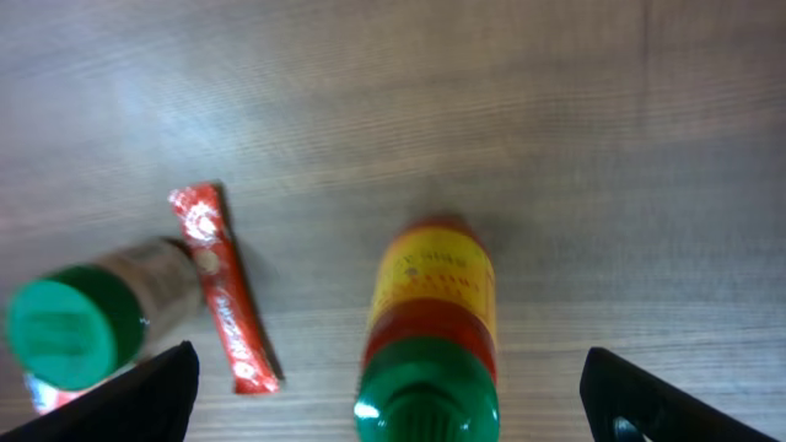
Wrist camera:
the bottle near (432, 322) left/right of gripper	Right.
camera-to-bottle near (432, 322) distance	5 in.
